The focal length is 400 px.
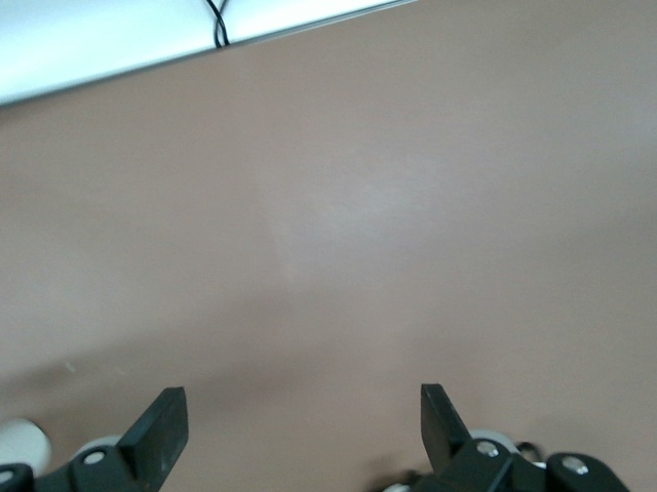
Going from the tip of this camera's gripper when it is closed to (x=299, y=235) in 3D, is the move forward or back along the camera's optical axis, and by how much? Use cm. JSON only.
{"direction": "forward", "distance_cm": 39.5}

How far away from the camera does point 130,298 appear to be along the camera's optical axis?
0.547 m

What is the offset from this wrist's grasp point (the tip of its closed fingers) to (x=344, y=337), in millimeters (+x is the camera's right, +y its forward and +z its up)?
(30, 397, -67)

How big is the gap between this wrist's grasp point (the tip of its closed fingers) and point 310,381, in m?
0.415

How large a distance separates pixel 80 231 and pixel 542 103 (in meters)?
0.682

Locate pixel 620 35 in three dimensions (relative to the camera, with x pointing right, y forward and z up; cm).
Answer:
(42.6, 58.0, 31.3)

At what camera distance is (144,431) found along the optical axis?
4.62 inches

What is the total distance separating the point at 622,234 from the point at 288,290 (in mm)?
495

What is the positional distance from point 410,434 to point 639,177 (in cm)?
50.4

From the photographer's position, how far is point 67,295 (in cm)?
54.3

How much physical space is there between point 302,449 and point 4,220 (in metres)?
0.519

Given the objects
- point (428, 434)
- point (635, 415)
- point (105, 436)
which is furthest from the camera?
point (635, 415)

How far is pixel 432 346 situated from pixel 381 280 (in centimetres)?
12.1

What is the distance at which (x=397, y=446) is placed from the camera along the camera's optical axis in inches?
22.16

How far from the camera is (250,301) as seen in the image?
0.555m

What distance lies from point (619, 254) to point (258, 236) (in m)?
0.527

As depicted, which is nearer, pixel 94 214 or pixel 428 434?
pixel 428 434

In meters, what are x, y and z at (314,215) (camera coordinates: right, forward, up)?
(-0.023, 0.560, 0.045)

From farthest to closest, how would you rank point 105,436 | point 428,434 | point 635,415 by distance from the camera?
1. point 635,415
2. point 105,436
3. point 428,434

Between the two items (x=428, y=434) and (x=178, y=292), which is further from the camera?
(x=178, y=292)

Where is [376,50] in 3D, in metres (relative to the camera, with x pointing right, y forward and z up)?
(0.064, 0.564, 0.282)

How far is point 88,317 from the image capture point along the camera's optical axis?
0.544m

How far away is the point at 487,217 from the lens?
1.873ft

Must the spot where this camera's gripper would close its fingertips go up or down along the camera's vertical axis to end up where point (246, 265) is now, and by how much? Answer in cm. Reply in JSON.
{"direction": "up", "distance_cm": 3.4}

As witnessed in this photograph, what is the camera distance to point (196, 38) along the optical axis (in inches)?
21.63

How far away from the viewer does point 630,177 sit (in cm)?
58.0
